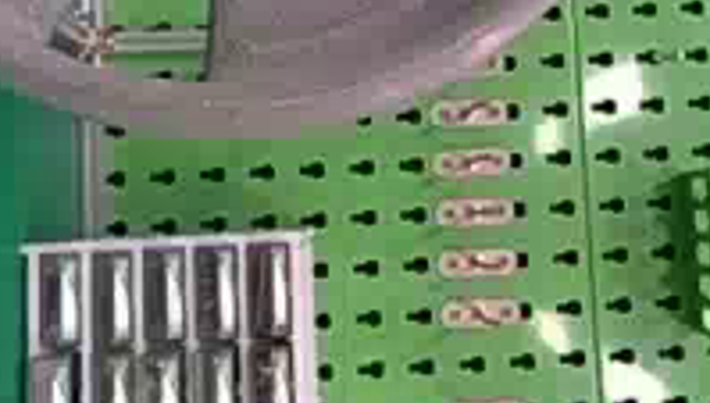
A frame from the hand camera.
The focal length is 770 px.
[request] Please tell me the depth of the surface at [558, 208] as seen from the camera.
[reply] 0.771 m
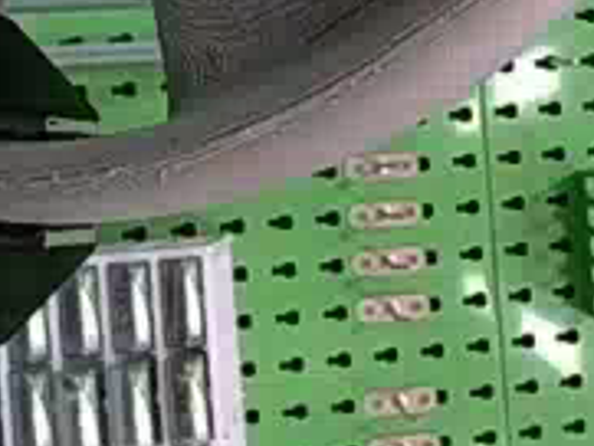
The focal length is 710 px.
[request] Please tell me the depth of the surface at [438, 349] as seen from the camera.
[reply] 0.757 m
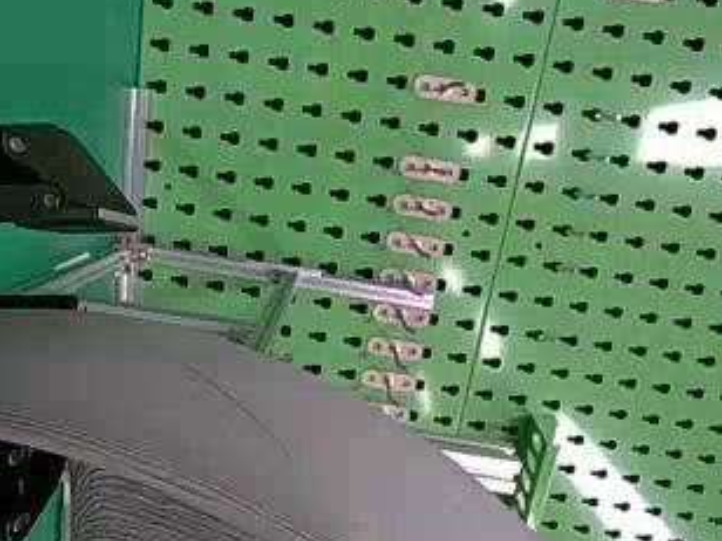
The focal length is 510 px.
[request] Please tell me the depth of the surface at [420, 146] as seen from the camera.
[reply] 0.652 m
